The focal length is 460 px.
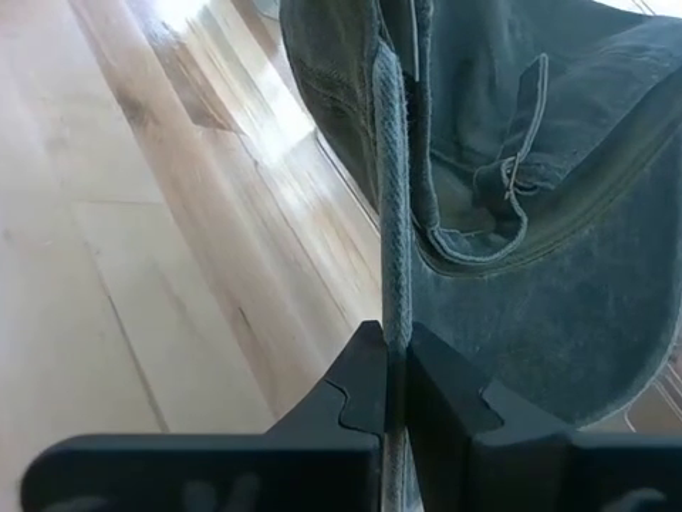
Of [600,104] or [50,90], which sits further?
[50,90]

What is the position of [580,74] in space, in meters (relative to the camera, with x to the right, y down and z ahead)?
(0.087, -0.066, 0.165)

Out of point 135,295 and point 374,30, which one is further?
point 135,295

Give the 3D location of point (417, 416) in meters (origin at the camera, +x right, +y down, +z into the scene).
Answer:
(0.014, 0.029, 0.083)

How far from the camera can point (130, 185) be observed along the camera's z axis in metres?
0.204

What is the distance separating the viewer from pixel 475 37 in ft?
0.518

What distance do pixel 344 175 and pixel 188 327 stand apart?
22.1cm

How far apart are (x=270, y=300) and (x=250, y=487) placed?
0.189 m

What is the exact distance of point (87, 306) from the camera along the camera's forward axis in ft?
0.517

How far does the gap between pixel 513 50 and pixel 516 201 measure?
0.057m

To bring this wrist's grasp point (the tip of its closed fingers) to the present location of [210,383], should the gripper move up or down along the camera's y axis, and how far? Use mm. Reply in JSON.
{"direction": "down", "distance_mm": 28}

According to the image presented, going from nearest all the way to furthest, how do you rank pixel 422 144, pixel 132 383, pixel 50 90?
1. pixel 422 144
2. pixel 132 383
3. pixel 50 90

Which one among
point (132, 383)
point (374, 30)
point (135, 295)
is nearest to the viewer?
point (374, 30)

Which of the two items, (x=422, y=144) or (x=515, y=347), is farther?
(x=515, y=347)

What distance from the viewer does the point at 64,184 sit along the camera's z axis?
0.181 meters

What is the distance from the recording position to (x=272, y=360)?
0.201 m

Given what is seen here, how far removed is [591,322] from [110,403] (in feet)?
0.539

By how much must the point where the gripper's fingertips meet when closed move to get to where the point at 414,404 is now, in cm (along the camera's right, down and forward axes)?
(0.1, 0.8, -2.4)

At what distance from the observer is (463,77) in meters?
0.160

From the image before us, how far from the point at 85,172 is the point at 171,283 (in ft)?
0.192

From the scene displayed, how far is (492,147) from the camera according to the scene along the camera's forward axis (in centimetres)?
16.4

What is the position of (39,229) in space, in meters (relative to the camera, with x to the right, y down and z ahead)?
(-0.106, -0.009, 0.162)

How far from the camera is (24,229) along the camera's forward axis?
0.520 ft

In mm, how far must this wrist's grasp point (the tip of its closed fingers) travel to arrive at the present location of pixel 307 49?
74

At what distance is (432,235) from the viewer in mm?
132

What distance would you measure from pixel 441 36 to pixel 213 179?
144 millimetres

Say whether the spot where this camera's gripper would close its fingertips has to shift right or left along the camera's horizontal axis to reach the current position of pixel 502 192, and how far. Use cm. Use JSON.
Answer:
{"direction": "right", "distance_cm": 4.3}
